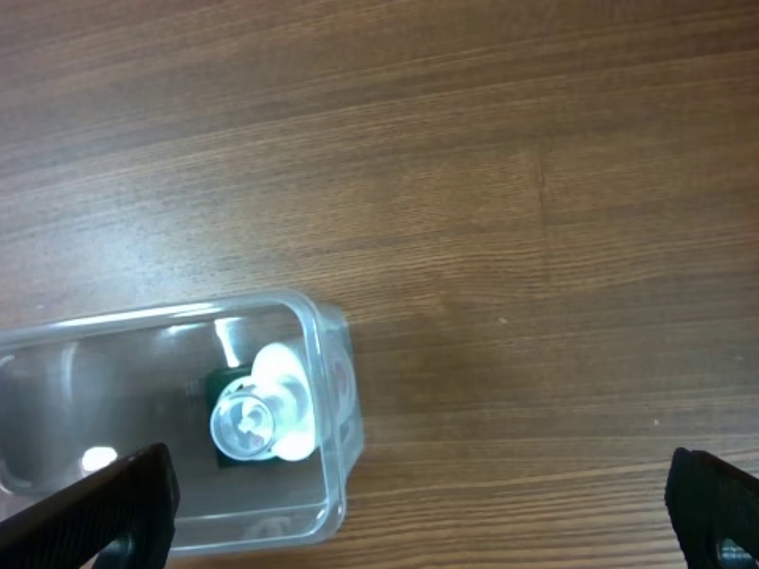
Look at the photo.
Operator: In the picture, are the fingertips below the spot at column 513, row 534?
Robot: Nope
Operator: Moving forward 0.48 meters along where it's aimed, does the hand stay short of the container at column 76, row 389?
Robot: Nope
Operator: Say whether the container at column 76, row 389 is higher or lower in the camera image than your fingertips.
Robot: Higher
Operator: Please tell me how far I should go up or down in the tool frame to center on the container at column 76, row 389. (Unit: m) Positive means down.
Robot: 0.160
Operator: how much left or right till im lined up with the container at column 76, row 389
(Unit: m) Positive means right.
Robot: -0.271
